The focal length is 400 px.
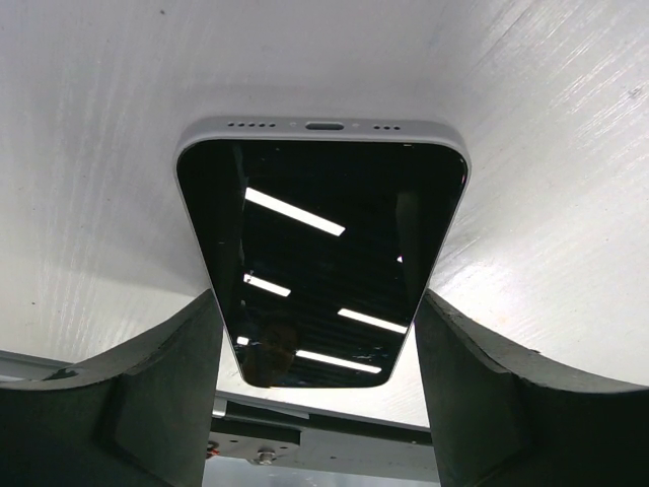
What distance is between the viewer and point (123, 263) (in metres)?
0.132

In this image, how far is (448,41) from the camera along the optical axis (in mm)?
75

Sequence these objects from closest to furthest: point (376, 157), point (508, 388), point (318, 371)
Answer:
point (508, 388), point (376, 157), point (318, 371)

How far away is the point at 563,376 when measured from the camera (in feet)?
0.222

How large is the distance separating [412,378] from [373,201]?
0.468ft

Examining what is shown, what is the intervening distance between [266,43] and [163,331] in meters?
0.071

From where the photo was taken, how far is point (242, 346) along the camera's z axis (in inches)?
6.19

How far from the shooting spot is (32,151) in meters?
0.096

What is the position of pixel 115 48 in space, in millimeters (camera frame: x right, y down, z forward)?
(-41, -39, 76)

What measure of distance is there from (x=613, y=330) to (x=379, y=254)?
123 millimetres

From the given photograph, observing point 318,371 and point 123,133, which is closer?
point 123,133

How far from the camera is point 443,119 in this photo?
8.8cm

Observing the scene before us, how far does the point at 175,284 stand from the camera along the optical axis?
0.142 meters

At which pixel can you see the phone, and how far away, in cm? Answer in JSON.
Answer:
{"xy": [325, 255], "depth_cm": 11.6}

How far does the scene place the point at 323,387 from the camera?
188 mm

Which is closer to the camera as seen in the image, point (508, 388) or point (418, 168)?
point (508, 388)

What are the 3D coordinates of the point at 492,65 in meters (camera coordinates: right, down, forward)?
(0.033, -0.037, 0.078)
